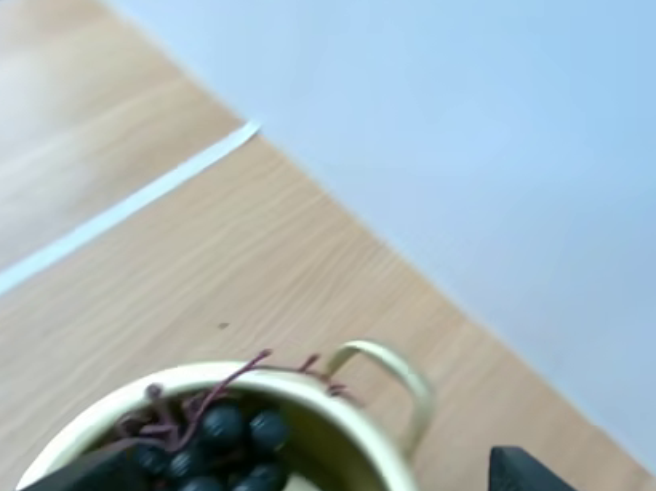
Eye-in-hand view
**Seen from the camera, which is farther off, pixel (x=496, y=3) or pixel (x=488, y=373)? Tell me briefly.**
Pixel (x=488, y=373), it's more distant.

**Seen from the camera, which is farther off, pixel (x=234, y=223) or pixel (x=199, y=410)? Tell me briefly.**
Pixel (x=234, y=223), it's more distant.

**Seen from the camera, which is farther off, pixel (x=13, y=122) or pixel (x=615, y=485)? Tell me briefly.**
Pixel (x=13, y=122), it's more distant.

**Depth of pixel (x=56, y=256) from the viewer? In m, please. Tell me briefly.**
About 0.390 metres.

**Distance, pixel (x=199, y=410) to pixel (x=56, y=256)? In m, please. Tell me briefly.**
I'd say 0.176 metres.

